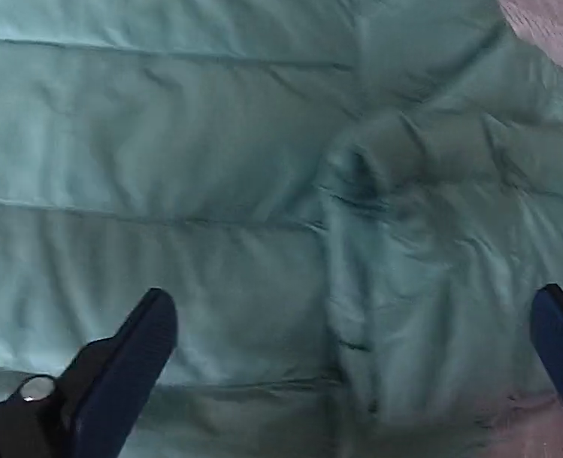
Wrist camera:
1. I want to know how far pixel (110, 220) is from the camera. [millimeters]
154 mm
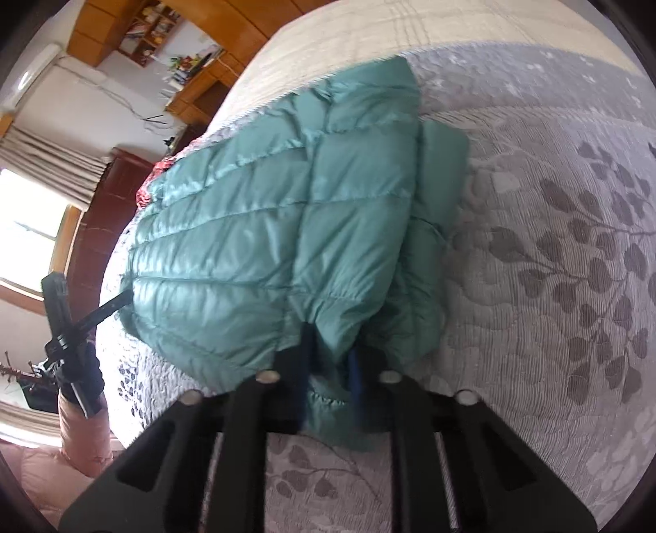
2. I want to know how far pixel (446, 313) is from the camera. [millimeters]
143 mm
